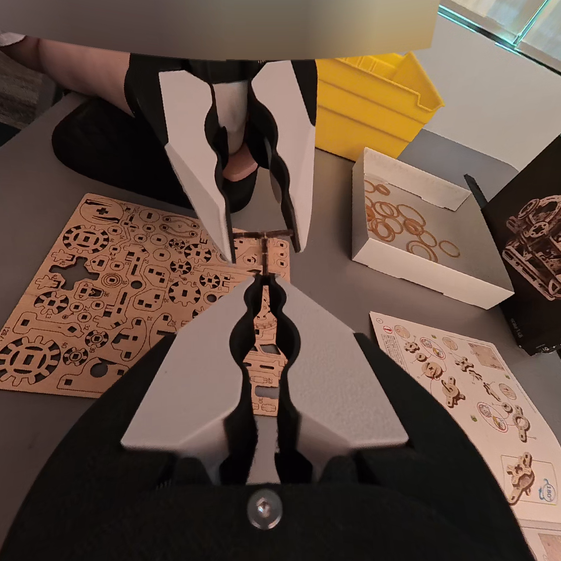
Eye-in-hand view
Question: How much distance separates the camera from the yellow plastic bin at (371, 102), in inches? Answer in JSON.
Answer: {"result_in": 14.9}

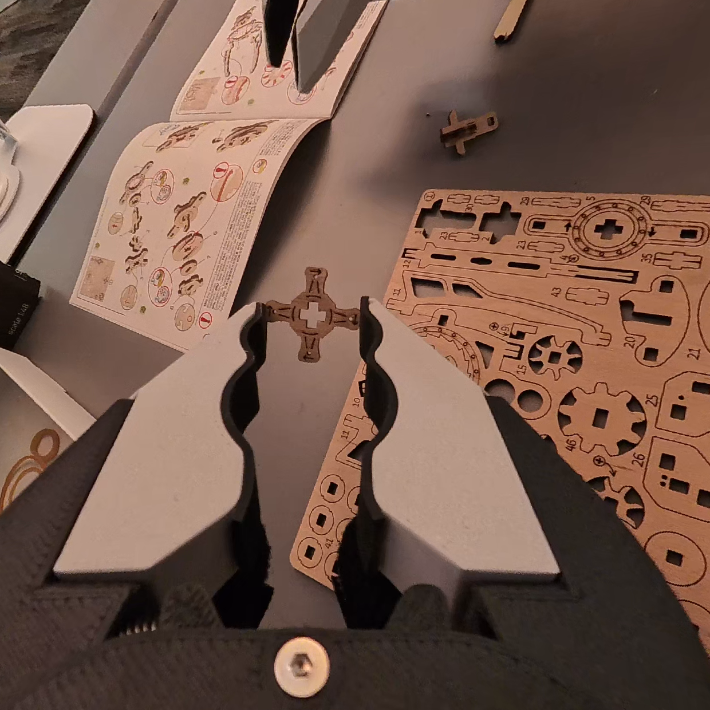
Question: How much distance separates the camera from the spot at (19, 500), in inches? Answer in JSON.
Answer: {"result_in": 2.7}

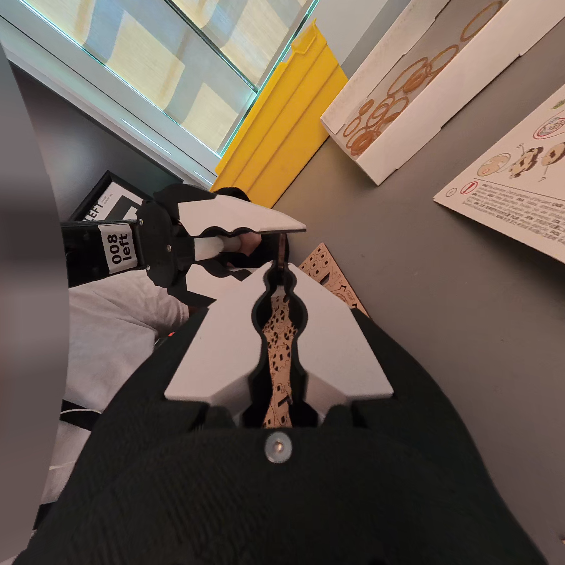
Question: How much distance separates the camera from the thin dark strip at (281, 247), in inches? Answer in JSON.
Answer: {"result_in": 5.6}

